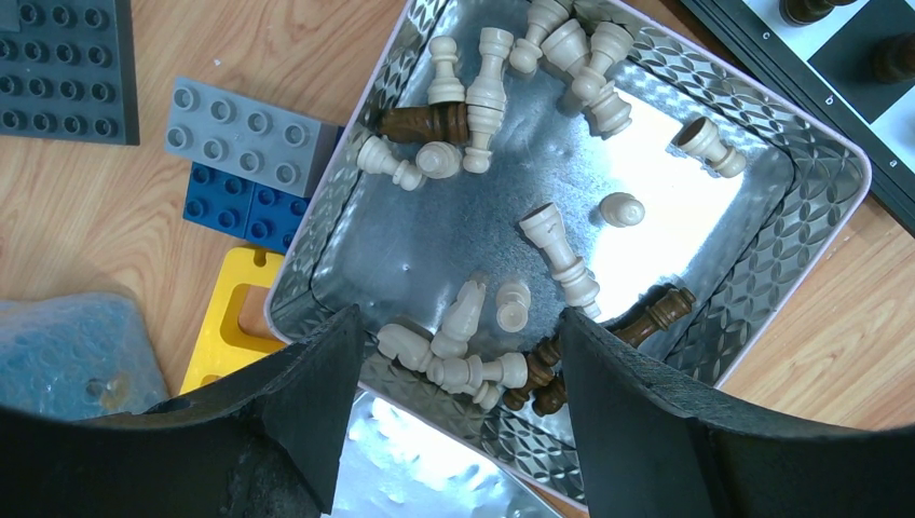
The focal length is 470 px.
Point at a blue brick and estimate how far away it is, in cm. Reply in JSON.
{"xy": [220, 193], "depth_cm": 21.5}
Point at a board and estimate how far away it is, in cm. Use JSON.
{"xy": [808, 59], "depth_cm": 17.6}
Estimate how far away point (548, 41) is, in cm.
18.5
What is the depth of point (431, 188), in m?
0.219
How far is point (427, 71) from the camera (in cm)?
21.0
